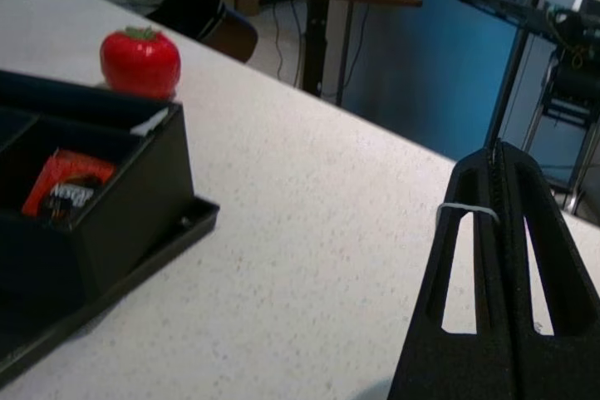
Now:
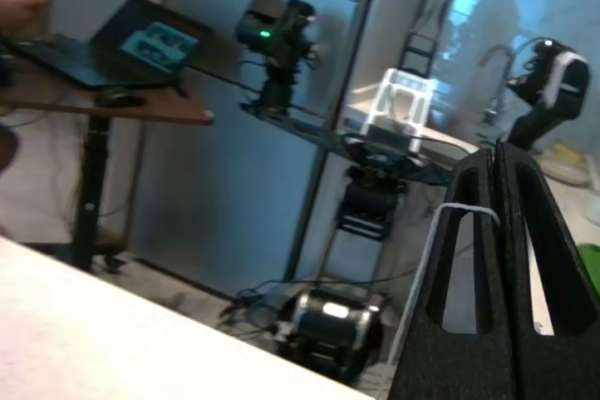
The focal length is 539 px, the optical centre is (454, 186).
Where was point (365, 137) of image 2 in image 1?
[577, 12]
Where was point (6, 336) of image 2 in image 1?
[306, 158]
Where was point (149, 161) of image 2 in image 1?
[355, 55]
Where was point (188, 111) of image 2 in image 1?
out of view
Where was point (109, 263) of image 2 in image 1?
hidden
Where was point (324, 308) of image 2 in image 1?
hidden
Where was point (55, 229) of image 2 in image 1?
hidden
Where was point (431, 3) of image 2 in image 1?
out of view
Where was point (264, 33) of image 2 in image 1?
out of view
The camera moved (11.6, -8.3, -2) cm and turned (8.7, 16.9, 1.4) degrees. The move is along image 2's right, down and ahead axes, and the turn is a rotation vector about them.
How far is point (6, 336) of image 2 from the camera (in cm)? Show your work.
Same point in image 1: (306, 158)
Lens distortion: too large to triangulate
Depth by eye ≈ 49.1 cm
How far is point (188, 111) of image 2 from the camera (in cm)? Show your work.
Same point in image 1: out of view, so can't triangulate
Depth by eye ≈ 129.2 cm
